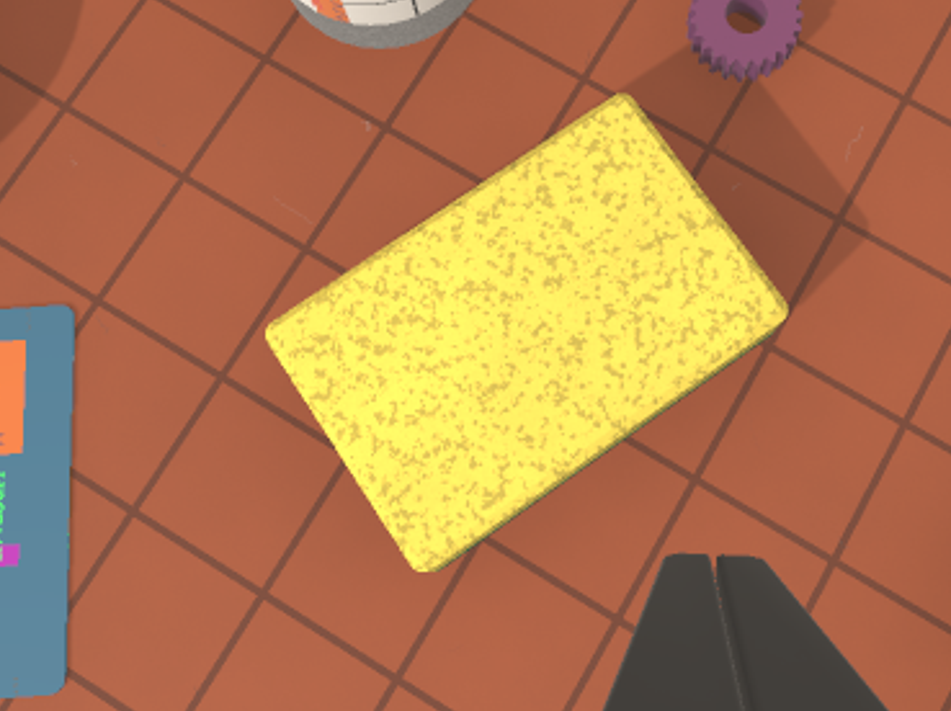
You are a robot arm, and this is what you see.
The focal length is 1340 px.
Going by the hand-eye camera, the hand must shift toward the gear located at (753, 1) up.
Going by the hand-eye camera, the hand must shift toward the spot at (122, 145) up.
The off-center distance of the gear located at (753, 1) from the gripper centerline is 2.8 centimeters to the right.
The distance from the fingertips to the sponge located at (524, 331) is 13.5 centimeters.
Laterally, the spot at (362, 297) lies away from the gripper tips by 6.2 centimeters to the left.
